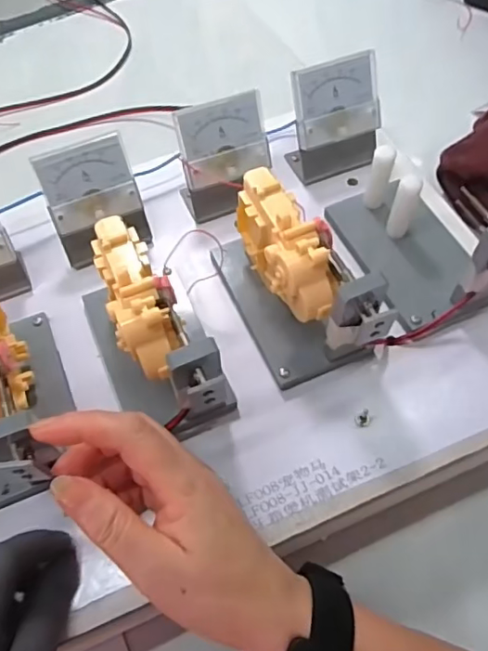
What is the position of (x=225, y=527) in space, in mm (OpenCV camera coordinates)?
(-9, 95, 259)

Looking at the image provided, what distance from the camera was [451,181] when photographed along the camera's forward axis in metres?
0.503

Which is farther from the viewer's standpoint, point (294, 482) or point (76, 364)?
point (76, 364)

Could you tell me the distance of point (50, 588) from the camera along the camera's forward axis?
0.946ft

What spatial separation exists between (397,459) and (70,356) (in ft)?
0.724

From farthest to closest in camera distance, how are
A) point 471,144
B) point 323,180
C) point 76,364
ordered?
point 471,144, point 323,180, point 76,364

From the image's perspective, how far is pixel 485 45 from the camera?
0.653m

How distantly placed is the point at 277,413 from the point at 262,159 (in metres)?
0.190

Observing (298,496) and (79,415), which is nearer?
(79,415)

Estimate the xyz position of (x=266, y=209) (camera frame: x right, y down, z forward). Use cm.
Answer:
(1.3, -7.0, 34.0)

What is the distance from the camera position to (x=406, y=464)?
33.7cm

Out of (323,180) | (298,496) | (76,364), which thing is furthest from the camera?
(323,180)

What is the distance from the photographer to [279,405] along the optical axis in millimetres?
355

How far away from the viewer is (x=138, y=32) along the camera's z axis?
0.668 metres

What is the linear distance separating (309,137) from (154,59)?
12.39 inches

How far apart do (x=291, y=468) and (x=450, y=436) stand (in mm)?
99

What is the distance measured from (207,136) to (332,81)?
4.05 inches

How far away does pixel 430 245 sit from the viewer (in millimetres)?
412

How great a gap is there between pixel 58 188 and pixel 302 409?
0.726 ft

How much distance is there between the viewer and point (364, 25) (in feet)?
2.200

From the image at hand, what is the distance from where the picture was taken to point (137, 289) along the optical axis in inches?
11.98

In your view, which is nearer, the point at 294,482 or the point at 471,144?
the point at 294,482

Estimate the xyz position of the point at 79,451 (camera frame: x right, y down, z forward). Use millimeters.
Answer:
(-86, 66, 283)
